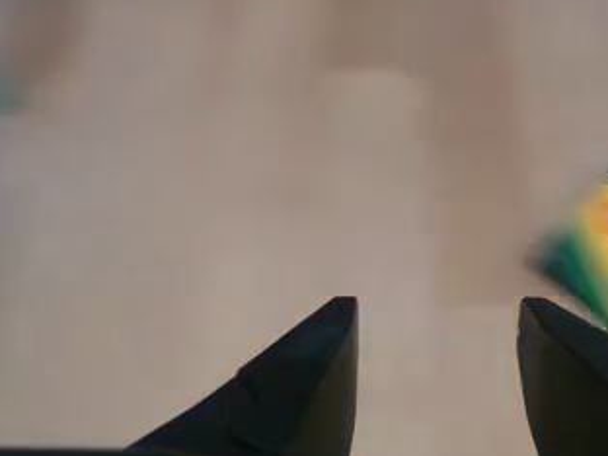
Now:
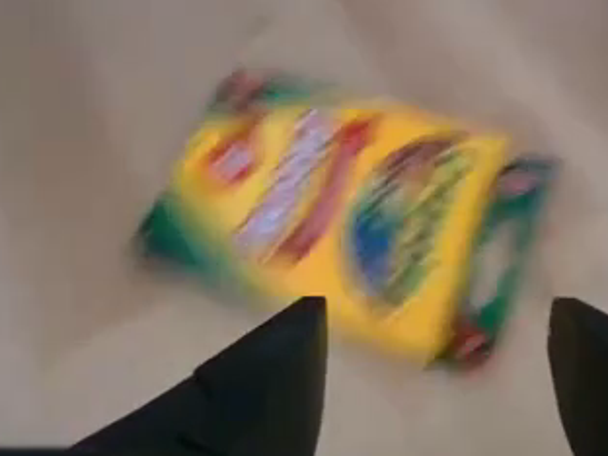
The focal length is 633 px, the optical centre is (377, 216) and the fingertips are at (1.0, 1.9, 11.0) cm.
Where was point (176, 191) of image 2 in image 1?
[576, 229]
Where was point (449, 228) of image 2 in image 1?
out of view
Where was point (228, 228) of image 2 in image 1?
out of view
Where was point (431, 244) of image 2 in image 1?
out of view
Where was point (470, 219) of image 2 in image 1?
out of view
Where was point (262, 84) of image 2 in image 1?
out of view
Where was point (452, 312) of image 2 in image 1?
out of view
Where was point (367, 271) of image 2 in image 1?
out of view
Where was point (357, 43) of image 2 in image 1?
out of view
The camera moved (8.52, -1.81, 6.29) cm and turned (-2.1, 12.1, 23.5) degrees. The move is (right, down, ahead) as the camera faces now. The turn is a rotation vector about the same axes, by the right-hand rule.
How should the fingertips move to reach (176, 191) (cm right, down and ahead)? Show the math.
Same point in image 1: (576, 229)
Lens distortion: small
Corrected for the turn = (576, 229) rotated by (2.1, -12.1, -23.5) degrees = (425, 155)
Shift in x = 425 − 176 = 249 px
Pixels from centre = 425 − 377 = 48 px
Depth = (focal length × move right − pixels from centre × move ahead) ÷ shift = (633 × 8.52 − 48 × 6.29) ÷ 249 = (5393.16 − 301.92) ÷ 249 = 5091.24 ÷ 249 = 20.4 cm
Right of the camera = (x − centre x) × depth ÷ focal length = (176 − 377) × 20.4 ÷ 633 = -6.5 cm
Down from the camera = (y − centre y) × depth ÷ focal length = (191 − 216) × 20.4 ÷ 633 = -0.8 cm
Offset = (right, down, depth) − fingertips = (-6.5, -0.8, 20.4) − (1.0, 1.9, 11.0) = (-7.5, -2.7, 9.4) cm
Between the fingers? no
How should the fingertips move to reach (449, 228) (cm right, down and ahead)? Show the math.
Same point in image 1: out of view, so can't triangulate
Depth by eye ≈ 18.2 cm
Right of the camera = (x − centre x) × depth ÷ focal length = (449 − 377) × 18.2 ÷ 633 = 2.1 cm
Down from the camera = (y − centre y) × depth ÷ focal length = (228 − 216) × 18.2 ÷ 633 = 0.3 cm
Offset = (right, down, depth) − fingertips = (2.1, 0.3, 18.2) − (1.0, 1.9, 11.0) = (1.1, -1.6, 7.2) cm
Between the fingers? no
